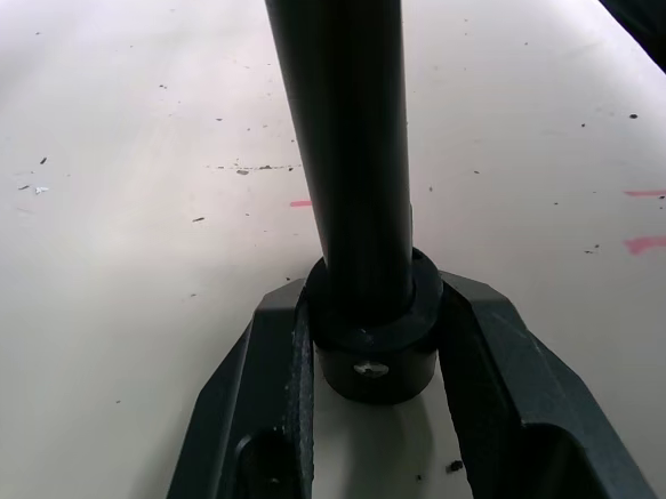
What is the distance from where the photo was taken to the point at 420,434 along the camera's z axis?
9.0 cm

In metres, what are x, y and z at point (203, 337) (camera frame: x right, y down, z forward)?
(-0.031, 0.021, 0.107)

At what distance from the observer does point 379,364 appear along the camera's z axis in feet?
0.261

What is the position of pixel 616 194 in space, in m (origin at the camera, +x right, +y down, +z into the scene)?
(0.082, -0.016, 0.129)

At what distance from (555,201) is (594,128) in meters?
0.041

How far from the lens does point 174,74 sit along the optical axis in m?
0.196

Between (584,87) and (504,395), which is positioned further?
(584,87)

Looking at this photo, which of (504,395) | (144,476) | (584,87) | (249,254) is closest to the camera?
(504,395)

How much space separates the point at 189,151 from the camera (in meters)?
0.160

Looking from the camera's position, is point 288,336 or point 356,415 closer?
point 288,336

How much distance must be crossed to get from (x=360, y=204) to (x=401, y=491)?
0.055 meters

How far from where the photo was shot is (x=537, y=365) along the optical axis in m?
0.063

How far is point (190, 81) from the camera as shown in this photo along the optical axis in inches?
7.53

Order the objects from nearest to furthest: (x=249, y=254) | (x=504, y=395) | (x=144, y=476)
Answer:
(x=504, y=395) → (x=144, y=476) → (x=249, y=254)

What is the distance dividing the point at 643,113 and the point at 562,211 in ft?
0.201

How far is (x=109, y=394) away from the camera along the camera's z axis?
99 mm

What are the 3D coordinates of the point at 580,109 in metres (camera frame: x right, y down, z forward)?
(0.087, -0.049, 0.157)

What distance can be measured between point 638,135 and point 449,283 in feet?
0.355

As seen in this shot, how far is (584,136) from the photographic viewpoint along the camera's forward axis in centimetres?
14.8

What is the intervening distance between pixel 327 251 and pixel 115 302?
0.231ft

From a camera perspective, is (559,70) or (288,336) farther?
(559,70)

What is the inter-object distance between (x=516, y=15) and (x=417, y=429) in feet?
0.647

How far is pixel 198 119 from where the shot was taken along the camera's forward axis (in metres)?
0.172
